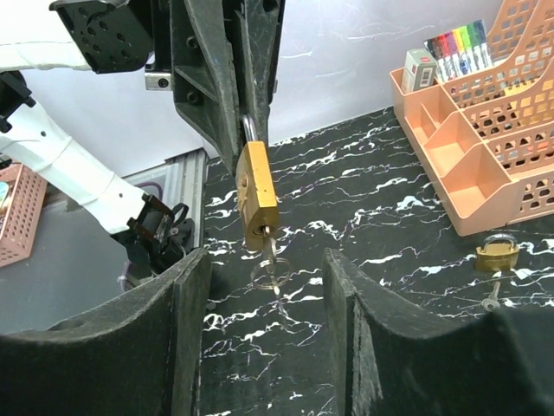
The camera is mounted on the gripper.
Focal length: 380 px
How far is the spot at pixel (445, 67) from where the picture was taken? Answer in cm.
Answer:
66
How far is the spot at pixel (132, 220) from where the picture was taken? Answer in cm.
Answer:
53
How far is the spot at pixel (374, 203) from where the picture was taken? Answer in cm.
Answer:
62
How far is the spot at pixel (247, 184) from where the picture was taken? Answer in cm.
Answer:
15
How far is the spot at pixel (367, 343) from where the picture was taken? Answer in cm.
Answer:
7
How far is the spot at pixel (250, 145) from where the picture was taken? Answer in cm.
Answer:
16
